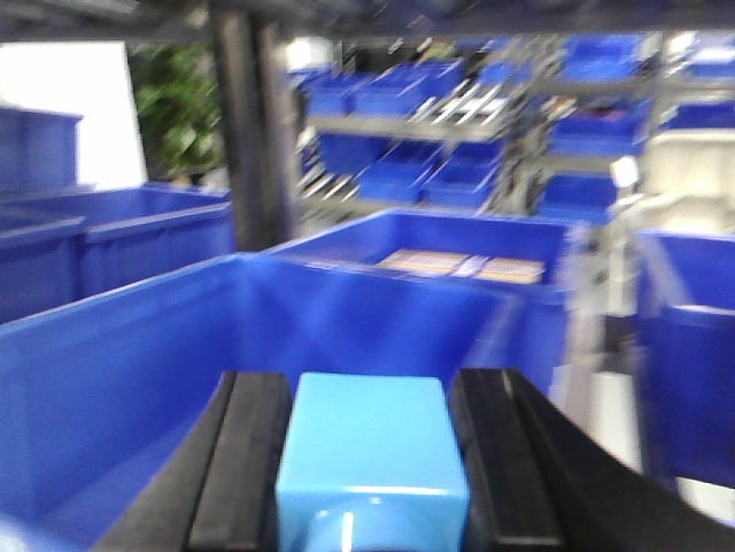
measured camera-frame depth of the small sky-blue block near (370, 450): 3.6 inches.
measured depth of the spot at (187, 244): 35.7 inches.
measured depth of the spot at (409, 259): 40.5 inches.
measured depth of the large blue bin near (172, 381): 22.4 inches.
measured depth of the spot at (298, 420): 3.8 inches.
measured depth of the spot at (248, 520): 3.0 inches.
